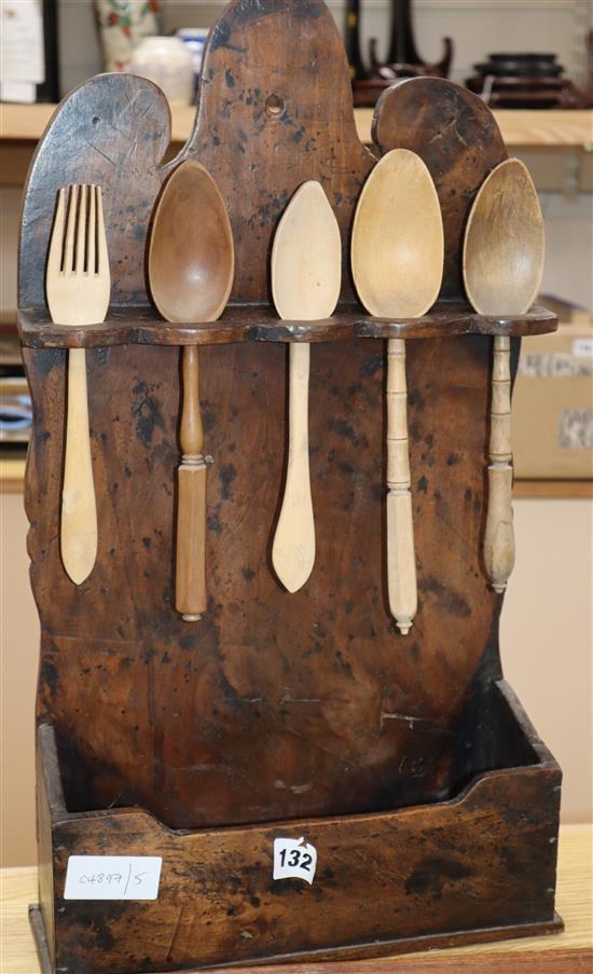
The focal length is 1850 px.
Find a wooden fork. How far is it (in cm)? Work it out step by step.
Location: (78, 309)
Edge pixels: (78, 186), (78, 584)
Size in the image = 584 - 186 = 398 px
Real size: about 22.9 cm
Depth = focal length * real size / size in the image = 1850 * 22.9 / 398 = 106.4 cm
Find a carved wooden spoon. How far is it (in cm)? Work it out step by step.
Location: (399, 291)
Edge pixels: (399, 149), (403, 632)
Size in the image = sqrt((403 - 399)^2 + (632 - 149)^2) = 483 px
Real size: about 29.2 cm
Depth = focal length * real size / size in the image = 1850 * 29.2 / 483 = 111.8 cm
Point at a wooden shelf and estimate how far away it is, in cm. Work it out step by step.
Location: (269, 327)
Edge pixels: (23, 331), (553, 323)
Size in the image = sqrt((553 - 23)^2 + (331 - 323)^2) = 530 px
Real size: about 30.9 cm
Depth = focal length * real size / size in the image = 1850 * 30.9 / 530 = 107.9 cm
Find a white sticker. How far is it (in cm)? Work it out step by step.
Location: (112, 877)
Edge pixels: (66, 879), (160, 875)
Size in the image = sqrt((160 - 66)^2 + (879 - 875)^2) = 94 px
Real size: about 5.2 cm
Depth = focal length * real size / size in the image = 1850 * 5.2 / 94 = 102.3 cm
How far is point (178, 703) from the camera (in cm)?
117.4
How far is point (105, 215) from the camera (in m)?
1.100
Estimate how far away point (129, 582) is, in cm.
114.7
